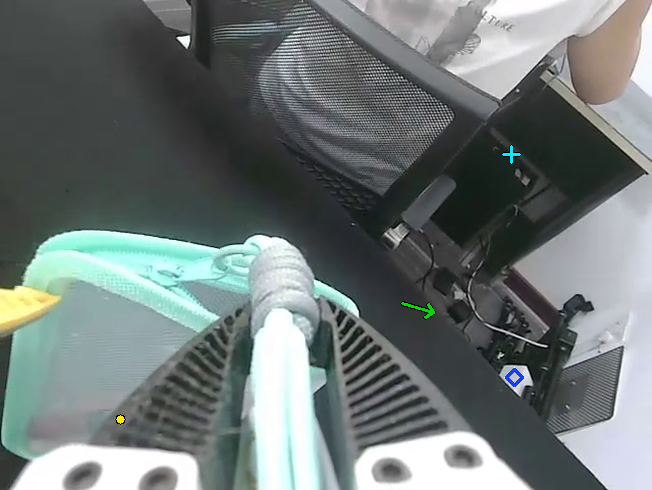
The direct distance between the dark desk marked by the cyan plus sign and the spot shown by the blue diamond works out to 573 mm.
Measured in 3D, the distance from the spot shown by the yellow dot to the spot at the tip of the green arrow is 464 mm.
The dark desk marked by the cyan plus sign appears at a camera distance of 1244 mm.
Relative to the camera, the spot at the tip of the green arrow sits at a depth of 513 mm.
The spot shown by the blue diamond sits 1116 mm from the camera.
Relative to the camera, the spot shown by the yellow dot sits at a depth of 81 mm.
